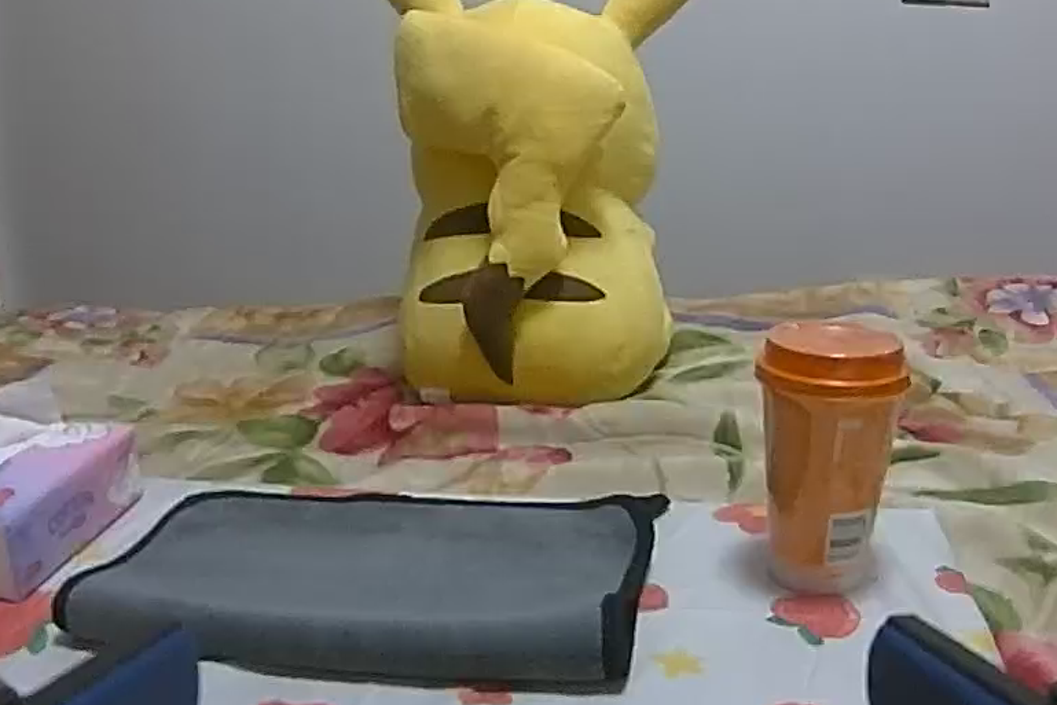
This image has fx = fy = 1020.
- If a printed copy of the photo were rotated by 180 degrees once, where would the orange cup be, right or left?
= left
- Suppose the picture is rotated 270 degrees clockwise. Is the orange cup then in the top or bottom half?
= top
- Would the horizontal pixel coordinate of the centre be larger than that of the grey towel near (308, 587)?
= yes
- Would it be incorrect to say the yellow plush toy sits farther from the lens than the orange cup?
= no
